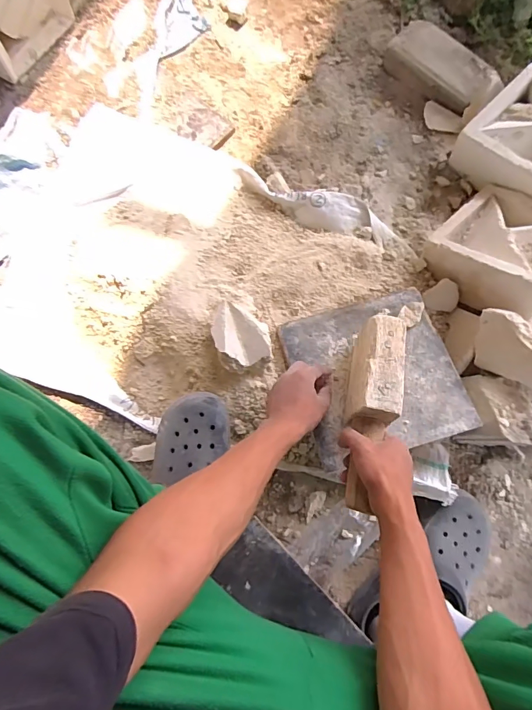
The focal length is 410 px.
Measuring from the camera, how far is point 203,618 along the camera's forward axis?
13.96 inches

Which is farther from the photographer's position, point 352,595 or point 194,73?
point 194,73

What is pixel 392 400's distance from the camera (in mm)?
504

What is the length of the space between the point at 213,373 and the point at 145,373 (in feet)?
0.384

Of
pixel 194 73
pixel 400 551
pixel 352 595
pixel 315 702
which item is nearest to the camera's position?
pixel 315 702

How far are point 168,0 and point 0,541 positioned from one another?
3.578 feet

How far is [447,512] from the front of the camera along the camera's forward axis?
0.597 metres

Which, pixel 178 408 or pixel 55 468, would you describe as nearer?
pixel 55 468

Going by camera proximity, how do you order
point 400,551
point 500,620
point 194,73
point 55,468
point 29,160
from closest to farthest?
point 55,468, point 400,551, point 500,620, point 29,160, point 194,73

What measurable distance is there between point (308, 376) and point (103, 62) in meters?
0.802

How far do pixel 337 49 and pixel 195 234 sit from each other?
0.533 meters

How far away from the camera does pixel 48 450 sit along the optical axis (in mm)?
279

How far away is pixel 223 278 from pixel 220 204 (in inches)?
6.92

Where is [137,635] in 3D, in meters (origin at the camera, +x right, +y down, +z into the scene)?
(-0.078, 0.170, 0.249)

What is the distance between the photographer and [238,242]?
73.7 centimetres

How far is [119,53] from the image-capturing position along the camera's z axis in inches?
33.69

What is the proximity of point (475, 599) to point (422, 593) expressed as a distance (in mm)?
350

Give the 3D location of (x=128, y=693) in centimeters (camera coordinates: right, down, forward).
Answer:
(-9.0, 22.2, 26.9)

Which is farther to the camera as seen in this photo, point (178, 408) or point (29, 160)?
point (29, 160)

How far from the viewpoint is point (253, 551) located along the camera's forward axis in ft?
1.704

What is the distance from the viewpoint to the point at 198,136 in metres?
0.811

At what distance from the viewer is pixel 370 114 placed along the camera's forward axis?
32.91 inches

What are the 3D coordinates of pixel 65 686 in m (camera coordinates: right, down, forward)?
(-0.096, 0.159, 0.197)
